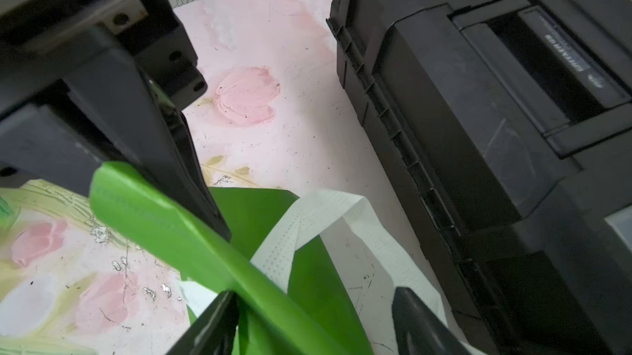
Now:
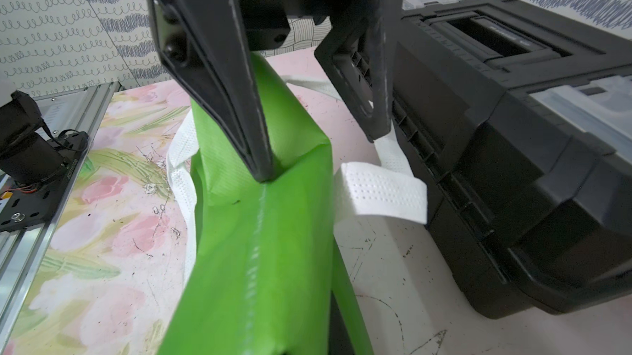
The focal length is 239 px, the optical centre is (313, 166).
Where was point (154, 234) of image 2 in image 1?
[124, 299]
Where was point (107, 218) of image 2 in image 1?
[58, 284]
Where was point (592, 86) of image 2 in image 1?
out of view
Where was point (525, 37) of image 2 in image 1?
[595, 66]
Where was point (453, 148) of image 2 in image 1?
[484, 246]
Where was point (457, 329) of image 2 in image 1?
out of view
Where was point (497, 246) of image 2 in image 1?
out of view
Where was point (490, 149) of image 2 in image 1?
[537, 276]
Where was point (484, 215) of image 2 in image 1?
[511, 327]
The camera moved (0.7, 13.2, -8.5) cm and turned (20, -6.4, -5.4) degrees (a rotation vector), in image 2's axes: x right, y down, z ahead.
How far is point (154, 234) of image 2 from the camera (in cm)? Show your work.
Same point in image 1: (124, 299)
Lens distortion: small, but non-square pixels can throw off triangulation
Estimated depth ≈ 32.8 cm
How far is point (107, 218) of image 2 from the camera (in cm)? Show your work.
Same point in image 1: (58, 284)
Lens distortion: small, but non-square pixels can throw off triangulation
Estimated depth ≈ 35.0 cm
